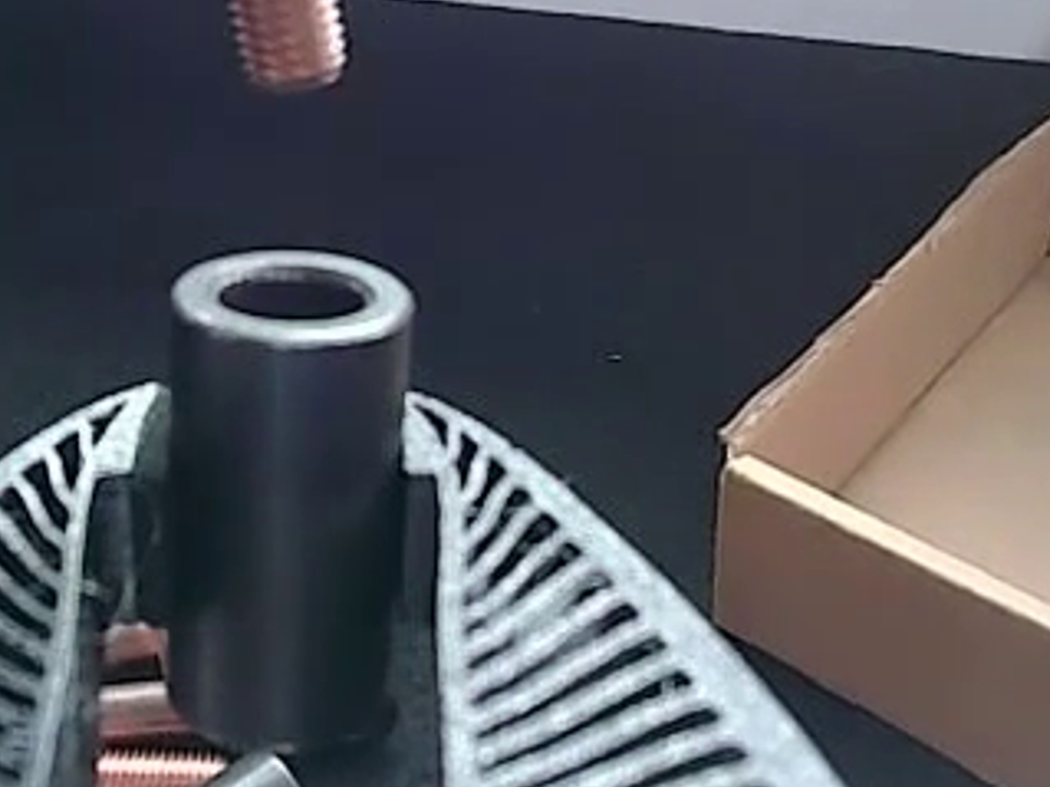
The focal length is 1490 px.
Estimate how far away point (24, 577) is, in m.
0.11
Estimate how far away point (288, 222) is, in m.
0.40
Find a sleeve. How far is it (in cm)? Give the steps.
Location: (288, 554)
Endpoints: (168, 496), (402, 508)
Size in pixels = √((402 - 168)² + (508 - 496)²) = 234 px
Actual size ≈ 1.9 cm
Distance from the camera = focal length · actual size / size in pixels = 1490 · 1.9 / 234 = 12.1 cm
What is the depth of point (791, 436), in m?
0.27
